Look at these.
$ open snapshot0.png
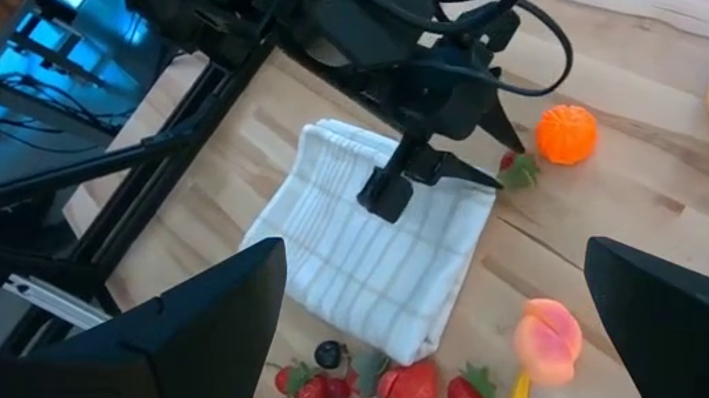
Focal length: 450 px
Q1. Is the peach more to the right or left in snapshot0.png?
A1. right

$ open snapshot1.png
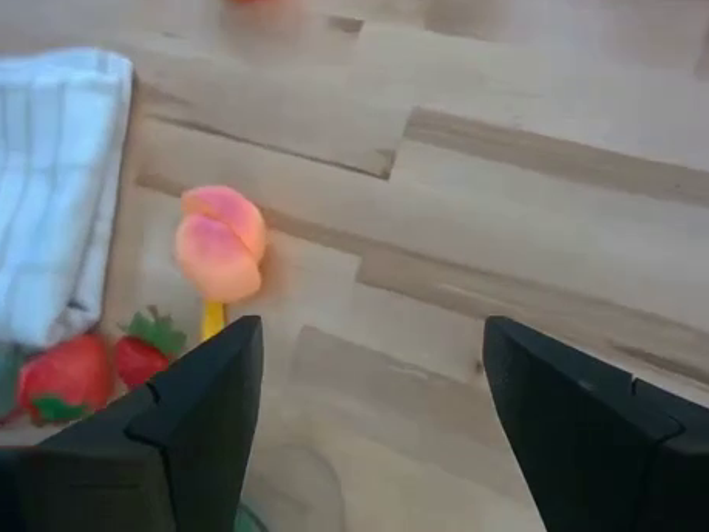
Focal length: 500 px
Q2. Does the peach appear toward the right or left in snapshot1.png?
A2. left

